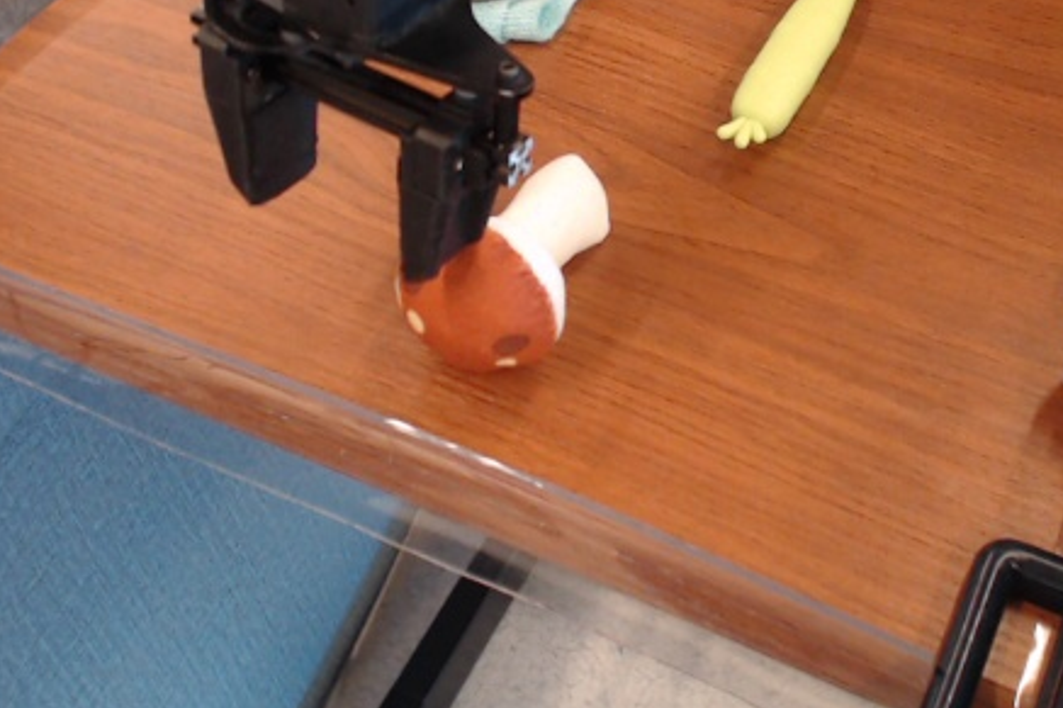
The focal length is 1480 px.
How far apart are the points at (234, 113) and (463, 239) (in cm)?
6.7
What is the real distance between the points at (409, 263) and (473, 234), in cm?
2.2
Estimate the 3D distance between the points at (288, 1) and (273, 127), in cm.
5.2
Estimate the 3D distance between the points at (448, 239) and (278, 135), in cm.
6.5
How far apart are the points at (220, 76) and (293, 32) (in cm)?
2.2
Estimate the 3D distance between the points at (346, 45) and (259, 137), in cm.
5.7
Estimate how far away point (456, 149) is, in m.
0.35
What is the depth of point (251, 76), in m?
0.38
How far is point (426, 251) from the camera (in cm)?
37.2
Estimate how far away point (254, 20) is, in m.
0.38
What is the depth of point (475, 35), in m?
0.36
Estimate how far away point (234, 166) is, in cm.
39.7
